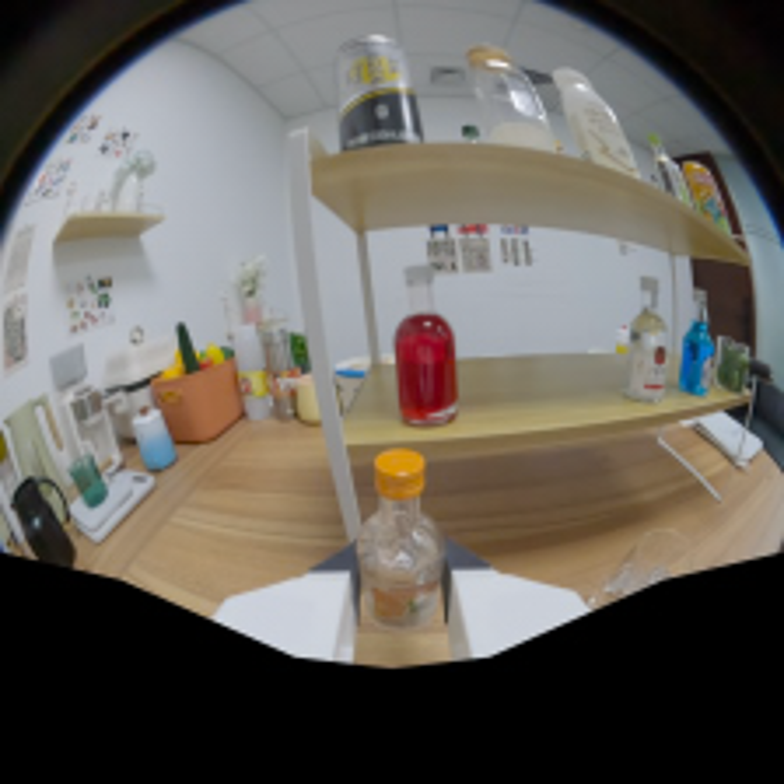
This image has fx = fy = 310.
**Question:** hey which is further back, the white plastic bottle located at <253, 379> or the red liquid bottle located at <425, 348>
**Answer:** The white plastic bottle.

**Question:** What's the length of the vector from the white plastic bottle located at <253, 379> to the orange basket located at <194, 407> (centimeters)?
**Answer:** 15.2 cm.

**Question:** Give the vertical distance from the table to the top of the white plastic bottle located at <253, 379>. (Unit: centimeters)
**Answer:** 20.8 cm.

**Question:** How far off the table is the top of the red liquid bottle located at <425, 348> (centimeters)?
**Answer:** 25.1 cm.

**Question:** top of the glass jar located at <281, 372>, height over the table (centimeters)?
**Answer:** 18.8 cm.

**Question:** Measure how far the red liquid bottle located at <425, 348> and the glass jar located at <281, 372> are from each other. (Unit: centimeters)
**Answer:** 50.7 cm.

